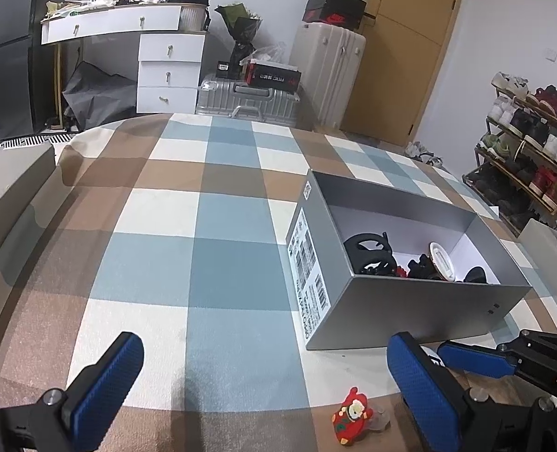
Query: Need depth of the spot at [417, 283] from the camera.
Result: Roughly 12.4 cm from the viewpoint.
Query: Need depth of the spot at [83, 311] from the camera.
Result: Roughly 13.3 cm from the viewpoint.
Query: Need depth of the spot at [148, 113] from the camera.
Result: Roughly 138.8 cm from the viewpoint.
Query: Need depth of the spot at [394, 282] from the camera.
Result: Roughly 12.1 cm from the viewpoint.
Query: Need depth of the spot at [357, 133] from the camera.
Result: Roughly 215.7 cm from the viewpoint.
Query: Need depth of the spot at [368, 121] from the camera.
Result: Roughly 210.4 cm from the viewpoint.
